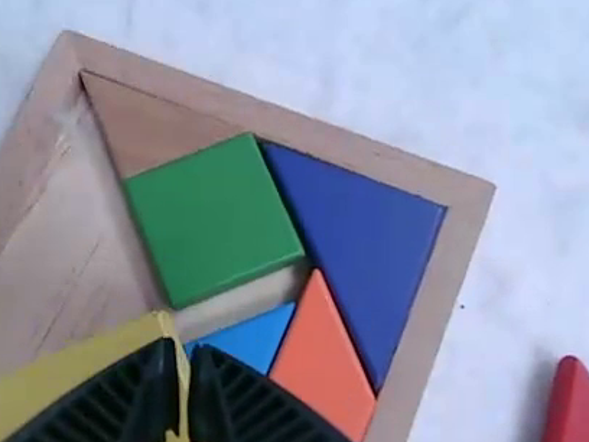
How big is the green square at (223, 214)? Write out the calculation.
Physical span: about 3.5 cm
Opposite edges: (146, 247), (278, 192)
Span in the image = sqrt((278 - 146)^2 + (247 - 192)^2) = 143 px
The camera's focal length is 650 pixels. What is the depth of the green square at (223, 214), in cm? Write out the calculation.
Distance from the camera = focal length * physical span / span in the image = 650 * 3.5 / 143 = 15.9 cm
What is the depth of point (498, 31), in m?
0.179
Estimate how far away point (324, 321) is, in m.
0.154
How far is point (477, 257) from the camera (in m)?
0.165
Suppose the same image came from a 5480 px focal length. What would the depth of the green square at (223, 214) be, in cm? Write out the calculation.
Distance from the camera = focal length * physical span / span in the image = 5480 * 3.5 / 143 = 134.1 cm
